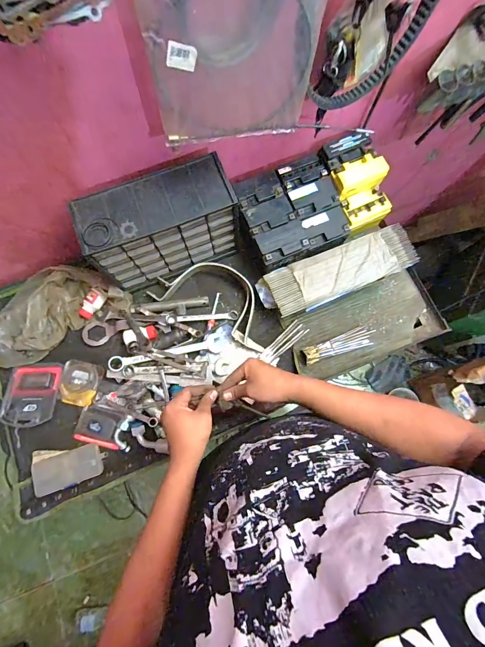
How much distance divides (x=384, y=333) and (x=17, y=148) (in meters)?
0.785

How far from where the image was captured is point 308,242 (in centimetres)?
70.6

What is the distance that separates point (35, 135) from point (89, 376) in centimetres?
47.2

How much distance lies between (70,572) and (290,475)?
1.430 m

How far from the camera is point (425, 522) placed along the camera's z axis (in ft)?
0.722

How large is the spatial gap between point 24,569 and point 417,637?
1631 mm

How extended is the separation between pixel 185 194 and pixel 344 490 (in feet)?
1.784

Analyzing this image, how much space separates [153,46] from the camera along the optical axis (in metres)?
0.375

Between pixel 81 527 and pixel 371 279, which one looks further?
pixel 81 527

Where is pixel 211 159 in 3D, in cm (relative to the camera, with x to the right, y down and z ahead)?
(-5.8, -31.4, 60.8)

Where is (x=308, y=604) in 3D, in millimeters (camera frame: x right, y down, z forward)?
(43, 184, 208)

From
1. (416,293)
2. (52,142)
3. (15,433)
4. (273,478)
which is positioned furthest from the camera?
(416,293)

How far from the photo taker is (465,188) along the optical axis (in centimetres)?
120.0

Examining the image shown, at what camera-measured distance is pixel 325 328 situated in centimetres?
74.0

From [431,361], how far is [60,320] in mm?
1464

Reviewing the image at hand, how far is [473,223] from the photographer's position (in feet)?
4.118

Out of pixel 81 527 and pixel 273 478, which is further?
pixel 81 527

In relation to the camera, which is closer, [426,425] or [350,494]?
[350,494]

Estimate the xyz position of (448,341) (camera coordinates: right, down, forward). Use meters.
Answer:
(0.887, 0.077, 1.372)

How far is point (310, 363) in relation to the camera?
717mm

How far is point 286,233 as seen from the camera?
69.3 cm

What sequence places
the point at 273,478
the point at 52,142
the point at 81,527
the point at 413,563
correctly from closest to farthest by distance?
1. the point at 413,563
2. the point at 273,478
3. the point at 52,142
4. the point at 81,527

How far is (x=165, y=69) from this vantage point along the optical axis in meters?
0.401
